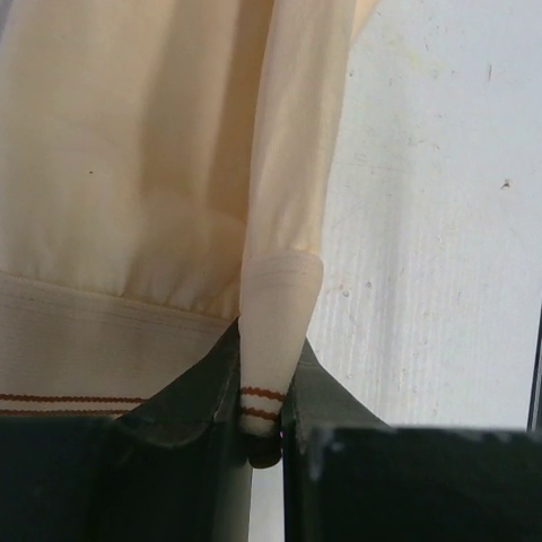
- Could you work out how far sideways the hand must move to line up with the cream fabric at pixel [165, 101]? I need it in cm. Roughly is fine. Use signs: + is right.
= -3
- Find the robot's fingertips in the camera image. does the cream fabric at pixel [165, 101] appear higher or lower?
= higher
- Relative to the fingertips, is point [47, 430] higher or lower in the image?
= lower
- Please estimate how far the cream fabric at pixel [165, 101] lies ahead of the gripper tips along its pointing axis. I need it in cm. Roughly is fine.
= 5
